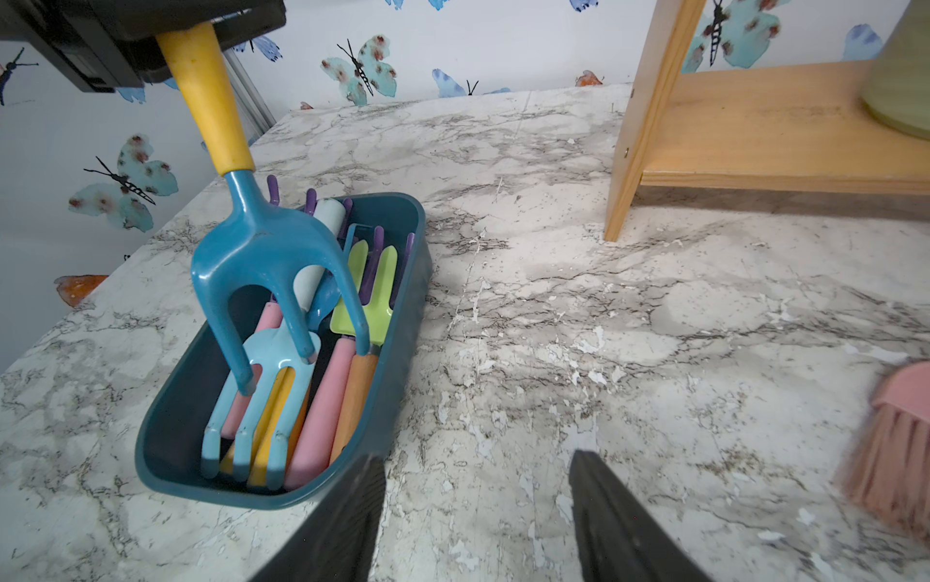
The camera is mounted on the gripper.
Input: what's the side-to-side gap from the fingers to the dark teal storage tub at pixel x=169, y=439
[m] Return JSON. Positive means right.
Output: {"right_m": -0.199}
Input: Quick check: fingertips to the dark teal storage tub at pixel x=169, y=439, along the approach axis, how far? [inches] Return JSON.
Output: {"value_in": 3.4}
